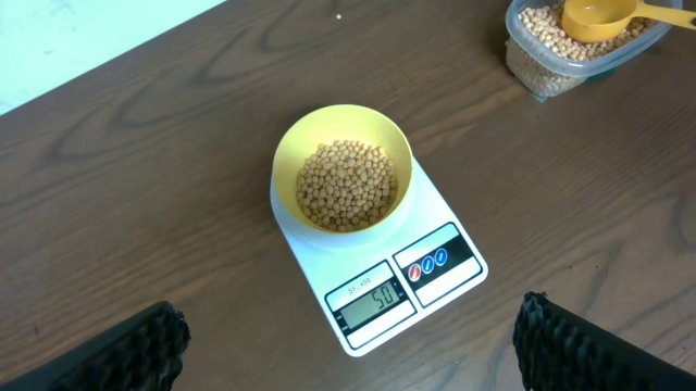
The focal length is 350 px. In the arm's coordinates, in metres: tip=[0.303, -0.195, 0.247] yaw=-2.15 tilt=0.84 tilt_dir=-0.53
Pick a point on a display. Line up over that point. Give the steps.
Display: pixel (381, 299)
Spot straight below the gripper: (365, 333)
Error right in the picture ≈ 0.015 m
Error up in the picture ≈ 0.029 m
Picture right, in the arm's axes = (cos(yaw), sin(yaw)) = (cos(-2.15), sin(-2.15)) = (-0.547, -0.837)
Picture up, in the arm's axes = (-sin(yaw), cos(yaw)) = (0.837, -0.547)
Move = error right * picture right + error up * picture up = 0.015 * (-0.547, -0.837) + 0.029 * (0.837, -0.547) = (0.016, -0.028) m
New position = tip + move = (0.303, -0.195) + (0.016, -0.028) = (0.319, -0.223) m
Distance to move = sqrt(0.016^2 + (-0.028)^2) = 0.032 m
Lined up already (within 0.02 m)? 0.032 >= 0.02, so no
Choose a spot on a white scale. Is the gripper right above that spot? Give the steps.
White scale: pixel (385, 277)
Spot straight below the gripper: (365, 333)
Error right in the picture ≈ 0.019 m
Error up in the picture ≈ 0.048 m
Picture right, in the arm's axes = (cos(yaw), sin(yaw)) = (cos(-2.15), sin(-2.15)) = (-0.547, -0.837)
Picture up, in the arm's axes = (-sin(yaw), cos(yaw)) = (0.837, -0.547)
Move = error right * picture right + error up * picture up = 0.019 * (-0.547, -0.837) + 0.048 * (0.837, -0.547) = (0.030, -0.042) m
New position = tip + move = (0.303, -0.195) + (0.030, -0.042) = (0.333, -0.237) m
Distance to move = sqrt(0.030^2 + (-0.042)^2) = 0.052 m
Lined up (within 0.02 m)? 0.052 >= 0.02, so no
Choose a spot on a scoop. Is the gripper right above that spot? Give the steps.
Scoop: pixel (595, 20)
Spot straight below the gripper: (365, 333)
Error right in the picture ≈ 0.240 m
Error up in the picture ≈ 0.299 m
Picture right, in the arm's axes = (cos(yaw), sin(yaw)) = (cos(-2.15), sin(-2.15)) = (-0.547, -0.837)
Picture up, in the arm's axes = (-sin(yaw), cos(yaw)) = (0.837, -0.547)
Move = error right * picture right + error up * picture up = 0.240 * (-0.547, -0.837) + 0.299 * (0.837, -0.547) = (0.119, -0.364) m
New position = tip + move = (0.303, -0.195) + (0.119, -0.364) = (0.422, -0.559) m
Distance to move = sqrt(0.119^2 + (-0.364)^2) = 0.383 m
Lined up (within 0.02 m)? 0.383 >= 0.02, so no
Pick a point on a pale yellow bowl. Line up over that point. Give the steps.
Pale yellow bowl: pixel (342, 123)
Spot straight below the gripper: (365, 333)
Error right in the picture ≈ -0.019 m
Error up in the picture ≈ 0.185 m
Picture right, in the arm's axes = (cos(yaw), sin(yaw)) = (cos(-2.15), sin(-2.15)) = (-0.547, -0.837)
Picture up, in the arm's axes = (-sin(yaw), cos(yaw)) = (0.837, -0.547)
Move = error right * picture right + error up * picture up = -0.019 * (-0.547, -0.837) + 0.185 * (0.837, -0.547) = (0.165, -0.085) m
New position = tip + move = (0.303, -0.195) + (0.165, -0.085) = (0.468, -0.280) m
Distance to move = sqrt(0.165^2 + (-0.085)^2) = 0.186 m
Lined up already (within 0.02 m)? 0.186 >= 0.02, so no
